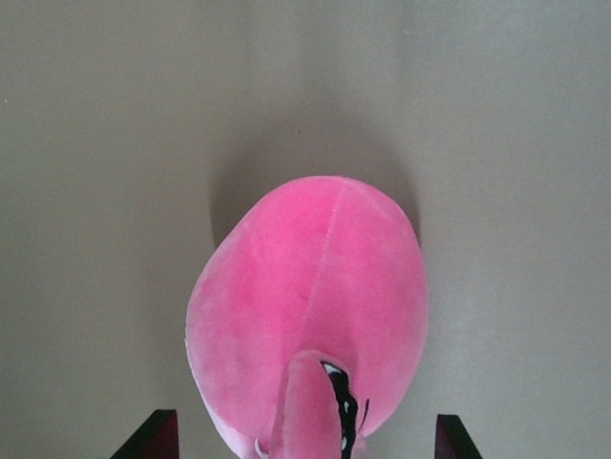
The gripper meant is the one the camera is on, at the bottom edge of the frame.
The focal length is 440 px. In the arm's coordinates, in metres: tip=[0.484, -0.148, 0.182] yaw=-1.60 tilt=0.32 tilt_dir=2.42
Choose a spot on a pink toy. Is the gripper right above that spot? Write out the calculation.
Pink toy: at (307, 312)
Where the gripper would land: (307, 440)
Error right in the picture ≈ -0.008 m
Error up in the picture ≈ 0.037 m
Picture right, in the arm's axes = (cos(yaw), sin(yaw)) = (cos(-1.60), sin(-1.60)) = (-0.029, -1.000)
Picture up, in the arm's axes = (-sin(yaw), cos(yaw)) = (1.000, -0.029)
Move = error right × picture right + error up × picture up = -0.008 × (-0.029, -1.000) + 0.037 × (1.000, -0.029) = (0.037, 0.007) m
Goal = tip + move = (0.484, -0.148) + (0.037, 0.007) = (0.521, -0.141) m
Distance to move = √(0.037² + 0.007²) = 0.038 m
Lined up (within 0.02 m)? 0.038 ≥ 0.02, so no
